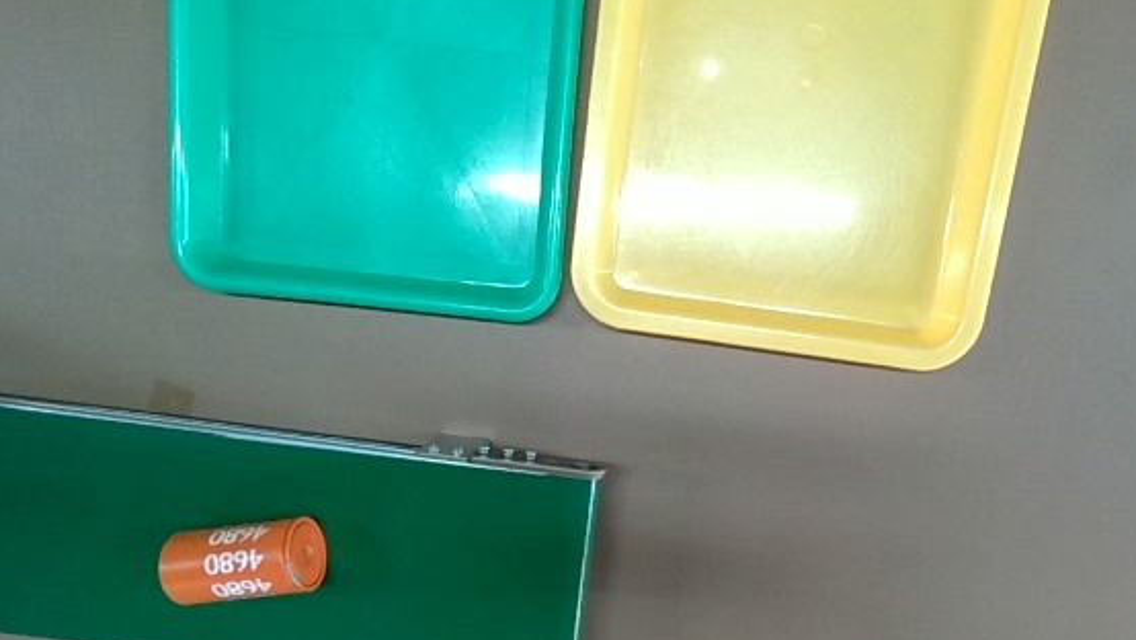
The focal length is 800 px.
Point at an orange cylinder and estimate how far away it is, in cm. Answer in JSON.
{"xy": [240, 561], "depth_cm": 46.3}
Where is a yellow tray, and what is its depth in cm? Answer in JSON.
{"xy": [810, 107], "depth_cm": 50.7}
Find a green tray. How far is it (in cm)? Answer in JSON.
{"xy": [460, 550], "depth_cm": 49.3}
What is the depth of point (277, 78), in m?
0.510
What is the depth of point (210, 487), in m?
0.487
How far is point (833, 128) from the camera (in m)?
0.509
